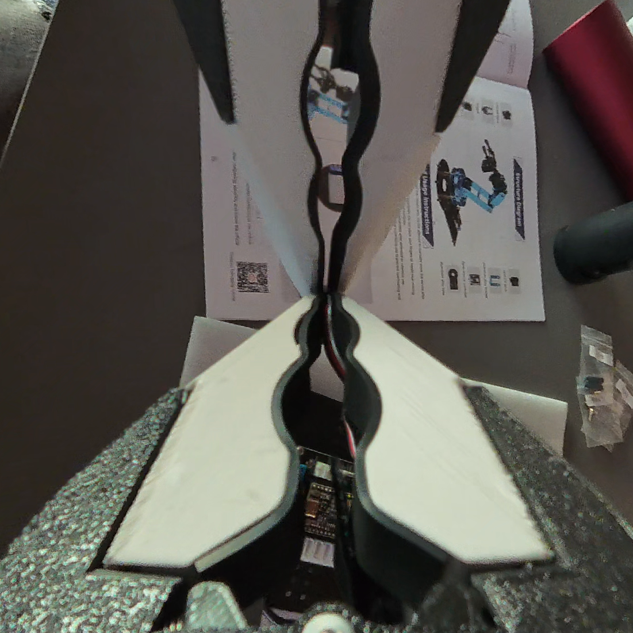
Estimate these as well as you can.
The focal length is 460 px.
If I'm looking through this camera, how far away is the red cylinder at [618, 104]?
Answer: 40.0cm.
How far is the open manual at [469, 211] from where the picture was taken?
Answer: 38.1cm.
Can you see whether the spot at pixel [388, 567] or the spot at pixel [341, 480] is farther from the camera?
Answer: The spot at pixel [341, 480].
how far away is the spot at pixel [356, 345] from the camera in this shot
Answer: 10.7cm.
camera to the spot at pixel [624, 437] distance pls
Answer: 41.0cm.
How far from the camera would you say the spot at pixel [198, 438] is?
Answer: 8.3cm.
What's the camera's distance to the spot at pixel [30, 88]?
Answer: 28.0cm.
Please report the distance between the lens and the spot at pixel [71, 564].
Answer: 6.3cm.
